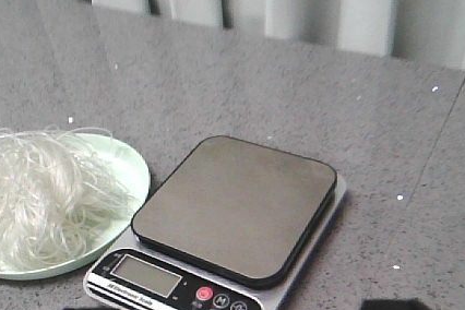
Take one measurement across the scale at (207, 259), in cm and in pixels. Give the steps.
Real span ≈ 14.2 cm
Edge pixels: (150, 196), (295, 280)
Span in the image = √((295 - 150)² + (280 - 196)²) = 168 px
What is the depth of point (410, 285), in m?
0.413
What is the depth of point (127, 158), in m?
0.534
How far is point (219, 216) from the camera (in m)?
0.433
